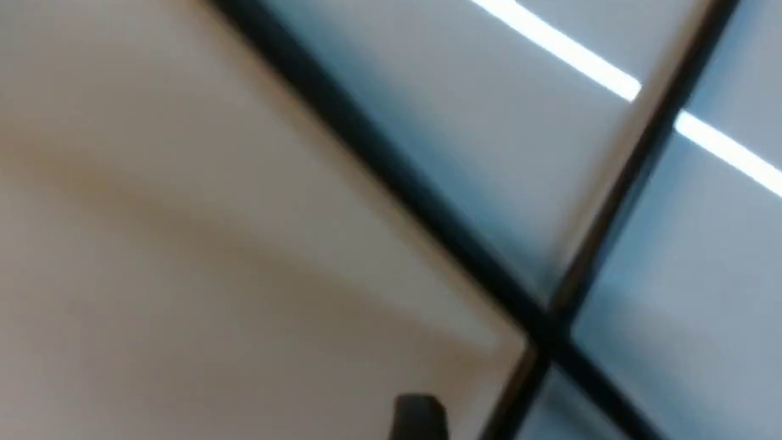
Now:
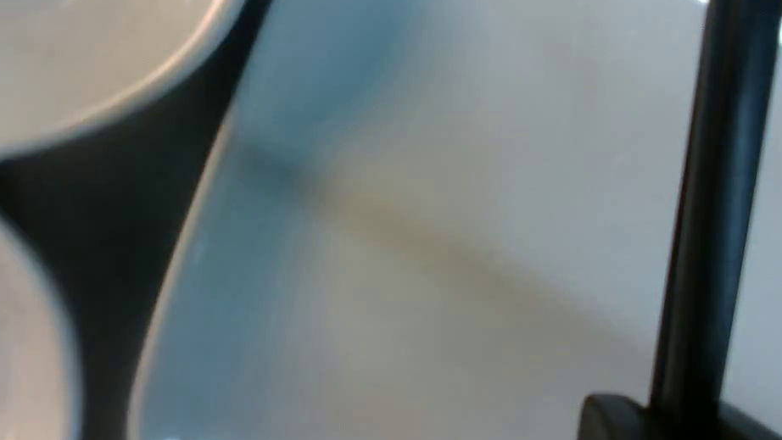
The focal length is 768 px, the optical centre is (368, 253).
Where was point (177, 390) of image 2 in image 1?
out of view
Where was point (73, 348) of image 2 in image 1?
out of view
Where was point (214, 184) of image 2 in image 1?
out of view
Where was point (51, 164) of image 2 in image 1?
out of view
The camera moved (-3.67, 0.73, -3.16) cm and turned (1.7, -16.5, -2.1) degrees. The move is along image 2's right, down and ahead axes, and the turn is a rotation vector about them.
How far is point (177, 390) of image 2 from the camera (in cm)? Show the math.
Same point in image 1: out of view, so can't triangulate
Estimated depth ≈ 19.0 cm
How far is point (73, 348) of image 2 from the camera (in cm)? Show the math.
Same point in image 1: out of view, so can't triangulate
Estimated depth ≈ 19.8 cm
